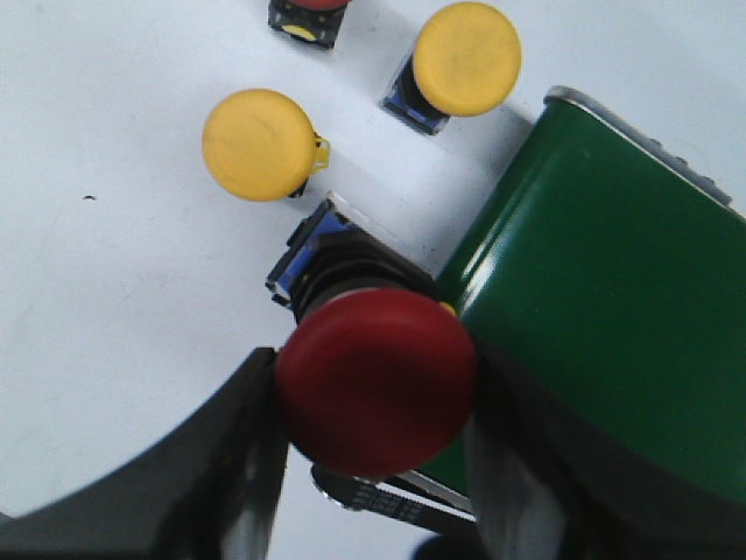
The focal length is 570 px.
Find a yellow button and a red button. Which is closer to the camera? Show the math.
Yellow button: at (467, 49), depth ≈ 19.6 cm
Red button: at (377, 370), depth ≈ 10.5 cm
Compare the depths: 10.5 < 19.6
Closer: red button
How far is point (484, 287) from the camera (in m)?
0.217
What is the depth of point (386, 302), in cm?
10.7
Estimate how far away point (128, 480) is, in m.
0.071
